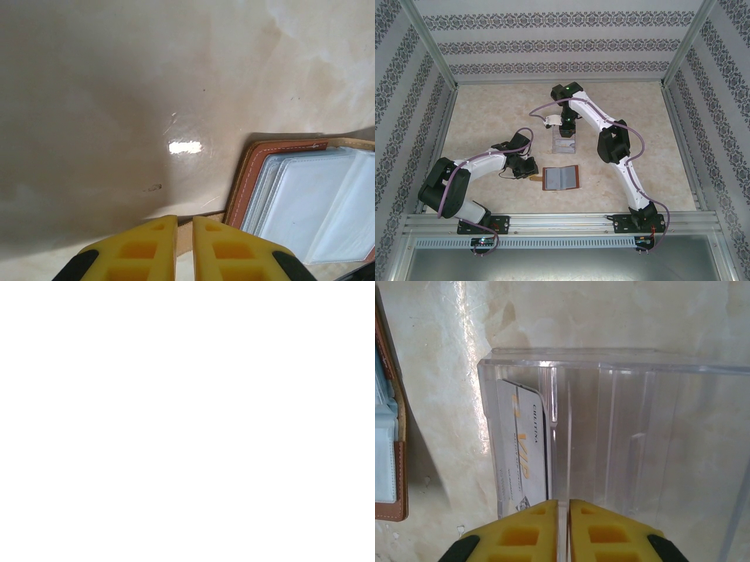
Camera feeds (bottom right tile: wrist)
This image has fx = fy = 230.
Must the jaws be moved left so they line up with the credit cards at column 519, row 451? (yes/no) Yes.
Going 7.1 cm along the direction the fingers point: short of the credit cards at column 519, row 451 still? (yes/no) No.
